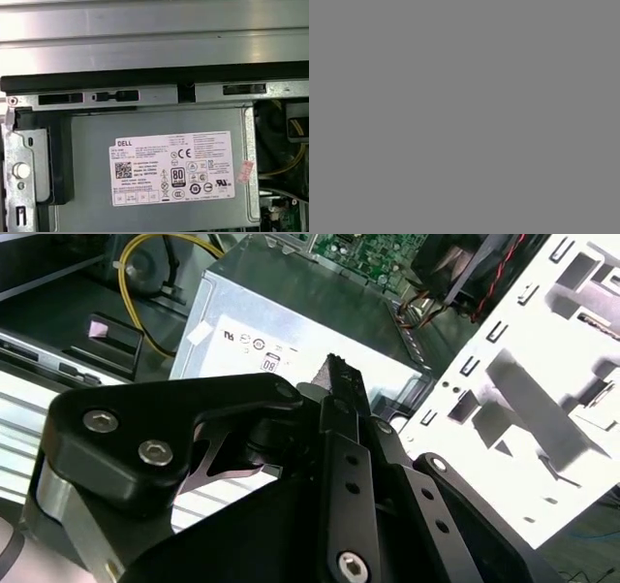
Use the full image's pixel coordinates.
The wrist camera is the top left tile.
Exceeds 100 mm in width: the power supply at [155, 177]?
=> No
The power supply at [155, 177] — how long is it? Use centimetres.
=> It comes to about 10.7 cm.
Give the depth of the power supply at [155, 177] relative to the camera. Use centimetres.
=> About 22.4 cm from the camera.
